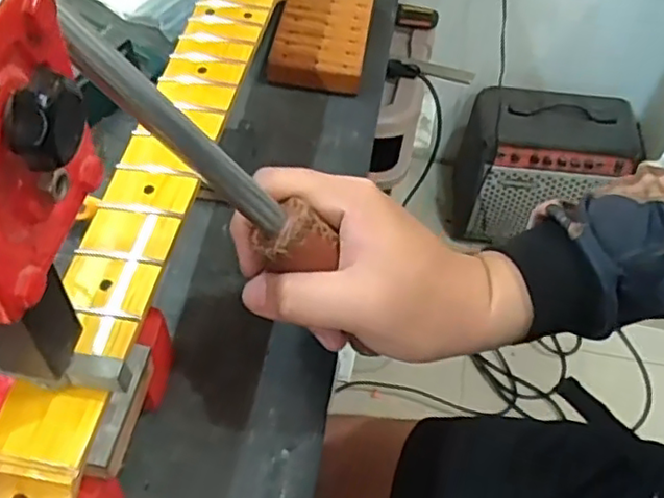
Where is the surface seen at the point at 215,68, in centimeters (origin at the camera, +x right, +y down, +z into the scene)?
(-7.3, -11.3, 41.9)

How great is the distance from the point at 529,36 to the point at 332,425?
3.055 feet

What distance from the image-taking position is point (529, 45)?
1249mm

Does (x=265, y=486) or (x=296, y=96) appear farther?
(x=296, y=96)

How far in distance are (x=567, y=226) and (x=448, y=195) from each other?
3.582 ft

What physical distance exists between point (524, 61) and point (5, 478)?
3.974 feet

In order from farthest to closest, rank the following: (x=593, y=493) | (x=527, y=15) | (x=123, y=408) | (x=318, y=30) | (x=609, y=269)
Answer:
(x=527, y=15) → (x=318, y=30) → (x=593, y=493) → (x=609, y=269) → (x=123, y=408)

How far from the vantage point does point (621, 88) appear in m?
1.265

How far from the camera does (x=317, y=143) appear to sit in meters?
0.504

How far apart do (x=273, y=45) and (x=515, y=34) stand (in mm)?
841

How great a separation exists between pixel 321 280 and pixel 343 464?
285 millimetres

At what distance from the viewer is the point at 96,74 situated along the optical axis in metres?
0.256

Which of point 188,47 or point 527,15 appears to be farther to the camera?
point 527,15

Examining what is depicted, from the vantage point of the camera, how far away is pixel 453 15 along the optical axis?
4.015 feet

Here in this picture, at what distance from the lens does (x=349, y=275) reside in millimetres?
315

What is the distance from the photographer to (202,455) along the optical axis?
36.3 centimetres

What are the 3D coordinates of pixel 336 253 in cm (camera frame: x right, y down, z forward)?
(0.2, 0.2, 32.6)

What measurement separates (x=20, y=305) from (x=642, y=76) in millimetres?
1288

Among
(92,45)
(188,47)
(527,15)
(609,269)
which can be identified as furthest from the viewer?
(527,15)

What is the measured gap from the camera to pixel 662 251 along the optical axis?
353 millimetres

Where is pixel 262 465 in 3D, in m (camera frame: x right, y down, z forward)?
(-0.038, 0.116, 0.361)

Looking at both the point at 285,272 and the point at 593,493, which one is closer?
the point at 285,272

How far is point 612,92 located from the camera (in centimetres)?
127.6
